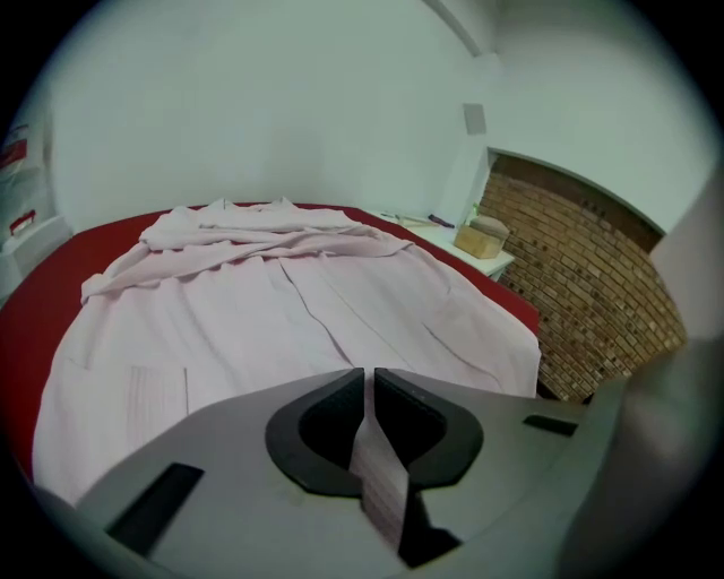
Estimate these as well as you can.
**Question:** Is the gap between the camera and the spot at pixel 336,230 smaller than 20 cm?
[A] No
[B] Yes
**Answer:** [A]

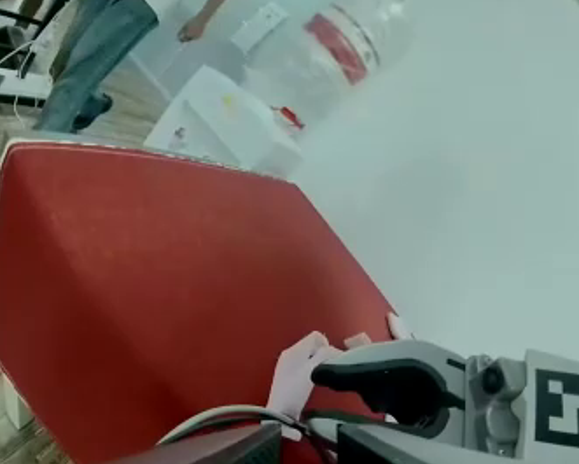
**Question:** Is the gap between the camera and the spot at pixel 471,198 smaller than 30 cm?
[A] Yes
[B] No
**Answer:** [B]

